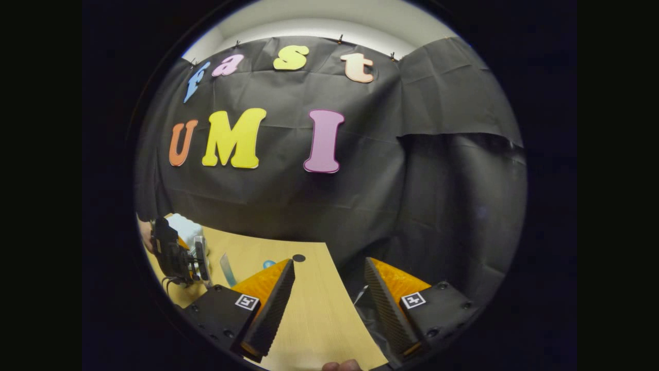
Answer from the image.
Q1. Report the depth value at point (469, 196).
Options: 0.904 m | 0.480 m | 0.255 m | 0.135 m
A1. 0.480 m

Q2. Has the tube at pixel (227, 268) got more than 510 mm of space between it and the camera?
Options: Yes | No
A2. No

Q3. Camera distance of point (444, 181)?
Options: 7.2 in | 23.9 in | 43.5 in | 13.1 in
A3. 23.9 in

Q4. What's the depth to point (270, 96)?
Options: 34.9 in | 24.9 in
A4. 24.9 in

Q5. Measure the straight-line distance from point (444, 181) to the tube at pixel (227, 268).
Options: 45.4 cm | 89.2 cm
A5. 89.2 cm

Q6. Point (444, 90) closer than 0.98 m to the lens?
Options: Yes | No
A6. Yes

